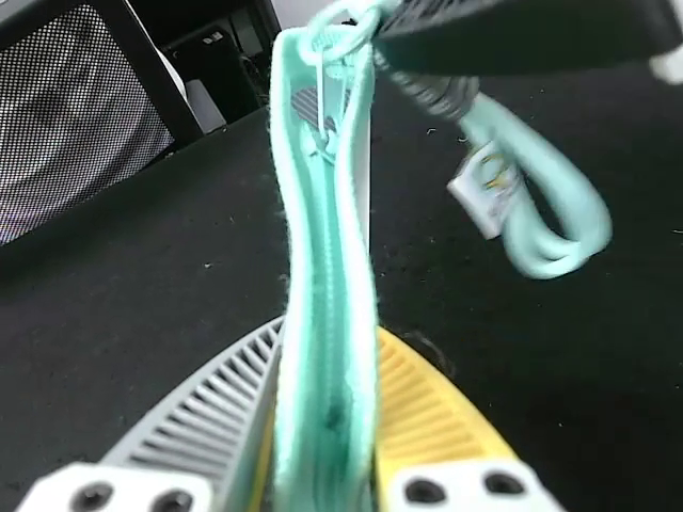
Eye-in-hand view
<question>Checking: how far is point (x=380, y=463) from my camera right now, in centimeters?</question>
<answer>About 8.7 centimeters</answer>
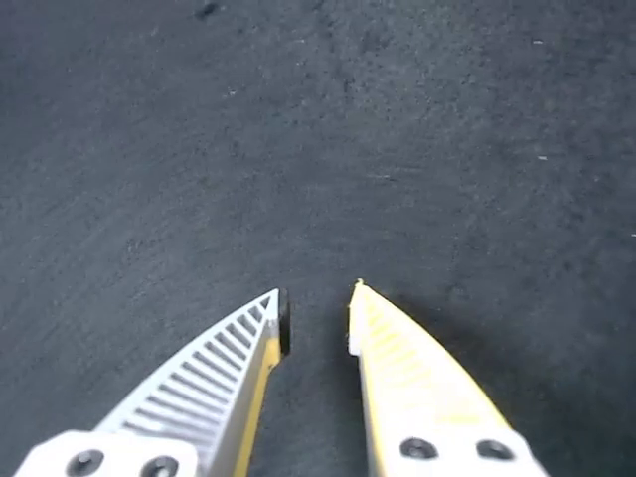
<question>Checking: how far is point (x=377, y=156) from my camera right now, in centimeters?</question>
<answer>About 15.1 centimeters</answer>
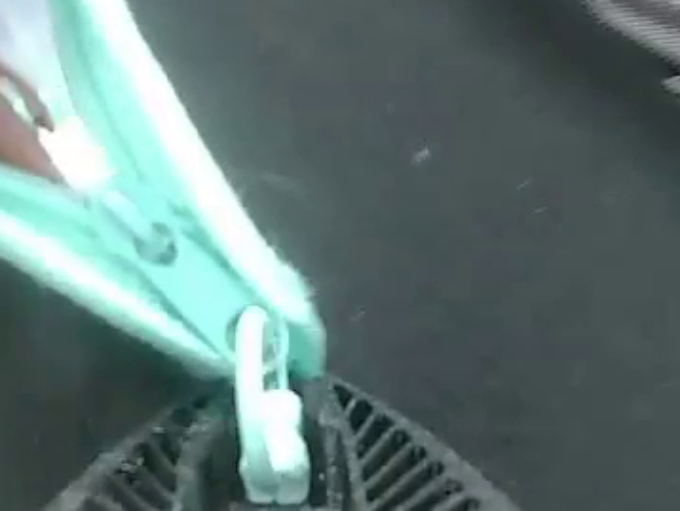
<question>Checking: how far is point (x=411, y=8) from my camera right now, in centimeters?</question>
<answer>About 46.7 centimeters</answer>
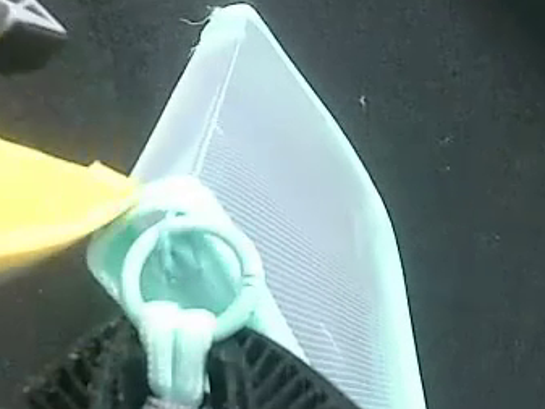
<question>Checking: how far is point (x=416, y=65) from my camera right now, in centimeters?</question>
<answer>About 41.5 centimeters</answer>
